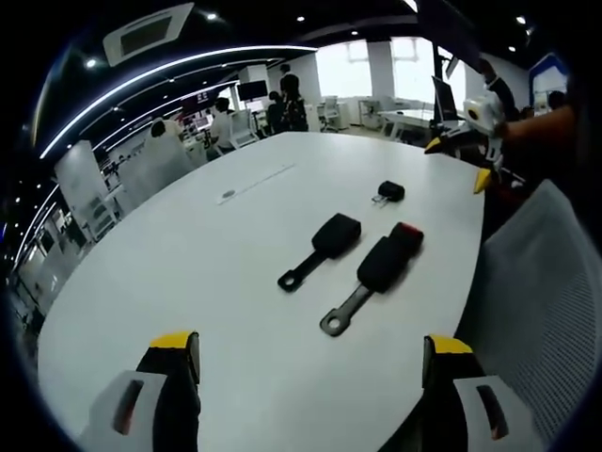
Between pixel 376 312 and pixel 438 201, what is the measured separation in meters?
0.307

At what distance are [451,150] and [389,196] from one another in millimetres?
170

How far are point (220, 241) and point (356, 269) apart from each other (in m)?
0.272

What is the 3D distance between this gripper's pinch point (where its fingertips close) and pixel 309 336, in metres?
0.116

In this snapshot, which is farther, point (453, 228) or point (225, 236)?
point (225, 236)

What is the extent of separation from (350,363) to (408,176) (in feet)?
1.571

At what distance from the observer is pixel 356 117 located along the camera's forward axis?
3.958 m

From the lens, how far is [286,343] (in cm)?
21.5

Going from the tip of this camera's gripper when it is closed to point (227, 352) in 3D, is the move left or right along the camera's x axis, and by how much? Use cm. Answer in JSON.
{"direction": "left", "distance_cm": 11.0}

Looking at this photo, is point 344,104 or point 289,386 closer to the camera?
point 289,386

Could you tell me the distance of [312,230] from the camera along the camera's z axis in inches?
14.18

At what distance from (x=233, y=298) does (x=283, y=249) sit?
0.118 metres

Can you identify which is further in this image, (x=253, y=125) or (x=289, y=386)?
(x=253, y=125)

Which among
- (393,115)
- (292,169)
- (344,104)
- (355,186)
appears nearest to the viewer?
(355,186)

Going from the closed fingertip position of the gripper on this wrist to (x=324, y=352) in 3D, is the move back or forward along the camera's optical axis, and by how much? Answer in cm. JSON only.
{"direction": "forward", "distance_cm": 8.5}

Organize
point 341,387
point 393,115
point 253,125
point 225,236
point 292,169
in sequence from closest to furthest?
point 341,387 < point 225,236 < point 292,169 < point 393,115 < point 253,125

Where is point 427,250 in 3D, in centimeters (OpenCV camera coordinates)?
(18.9, 1.5, 28.4)

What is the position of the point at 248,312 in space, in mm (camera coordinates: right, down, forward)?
(-85, 97, 253)

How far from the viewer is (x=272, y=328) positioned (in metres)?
0.231

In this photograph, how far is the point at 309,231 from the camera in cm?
36.0

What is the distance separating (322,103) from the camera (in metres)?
3.839

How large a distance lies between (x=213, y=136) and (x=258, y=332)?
300.3 centimetres

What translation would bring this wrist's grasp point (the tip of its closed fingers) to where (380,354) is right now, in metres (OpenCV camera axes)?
(0.074, 0.067, 0.071)

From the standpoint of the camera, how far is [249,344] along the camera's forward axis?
21.7cm

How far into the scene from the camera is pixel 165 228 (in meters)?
0.472

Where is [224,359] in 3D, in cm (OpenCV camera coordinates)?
(-10.9, 14.8, 20.2)

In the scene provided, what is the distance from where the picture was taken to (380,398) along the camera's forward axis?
149 millimetres
